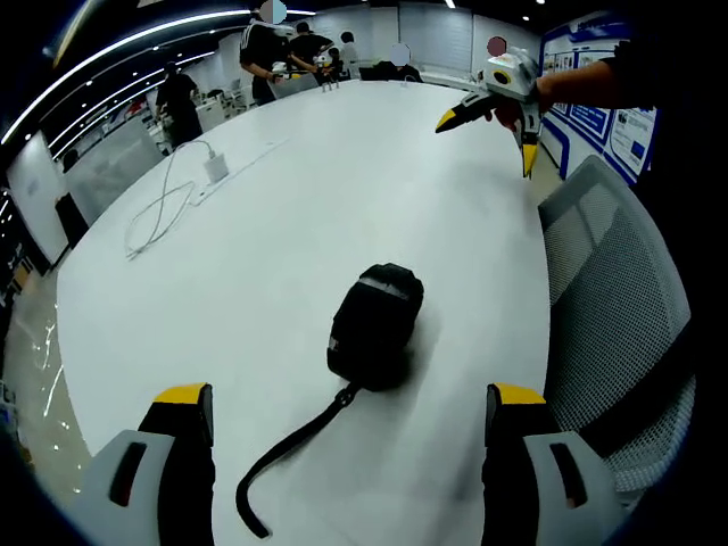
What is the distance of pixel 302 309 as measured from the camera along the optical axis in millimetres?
231

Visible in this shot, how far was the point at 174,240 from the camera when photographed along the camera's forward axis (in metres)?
0.311

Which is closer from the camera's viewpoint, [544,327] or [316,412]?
[316,412]

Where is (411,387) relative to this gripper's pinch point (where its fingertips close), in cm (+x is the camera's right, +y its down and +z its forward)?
(4.0, 3.4, 6.8)

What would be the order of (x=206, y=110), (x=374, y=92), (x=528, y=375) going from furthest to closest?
(x=206, y=110), (x=374, y=92), (x=528, y=375)

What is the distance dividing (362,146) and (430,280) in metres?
0.366

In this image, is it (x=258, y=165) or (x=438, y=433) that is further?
(x=258, y=165)

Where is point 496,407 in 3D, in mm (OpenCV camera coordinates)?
(57, 54, 76)

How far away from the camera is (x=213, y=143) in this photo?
0.612 meters

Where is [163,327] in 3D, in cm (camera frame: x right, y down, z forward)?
(-23.7, 6.1, 21.7)

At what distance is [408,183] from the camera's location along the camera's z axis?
0.365 meters

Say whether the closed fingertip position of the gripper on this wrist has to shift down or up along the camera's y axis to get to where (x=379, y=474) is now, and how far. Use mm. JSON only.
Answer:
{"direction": "down", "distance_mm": 94}

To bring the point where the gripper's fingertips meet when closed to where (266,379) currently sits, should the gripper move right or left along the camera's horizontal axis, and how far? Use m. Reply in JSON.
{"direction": "left", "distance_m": 0.085}

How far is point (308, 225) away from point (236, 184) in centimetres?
22.0

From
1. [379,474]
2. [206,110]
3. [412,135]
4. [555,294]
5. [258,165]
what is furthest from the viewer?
[206,110]

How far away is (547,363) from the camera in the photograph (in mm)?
183

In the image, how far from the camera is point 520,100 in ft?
0.711

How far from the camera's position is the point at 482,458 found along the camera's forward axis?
5.46 inches

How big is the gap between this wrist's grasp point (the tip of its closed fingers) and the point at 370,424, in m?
0.076

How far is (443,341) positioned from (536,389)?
0.376 feet

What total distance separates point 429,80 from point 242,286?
3033mm

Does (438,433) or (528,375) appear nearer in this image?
(438,433)

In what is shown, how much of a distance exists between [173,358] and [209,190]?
1.116ft

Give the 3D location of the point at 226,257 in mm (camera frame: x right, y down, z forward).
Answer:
(-170, -25, 279)

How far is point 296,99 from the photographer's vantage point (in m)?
0.949

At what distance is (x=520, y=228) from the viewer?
0.983 feet

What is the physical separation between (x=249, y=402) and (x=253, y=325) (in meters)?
0.077
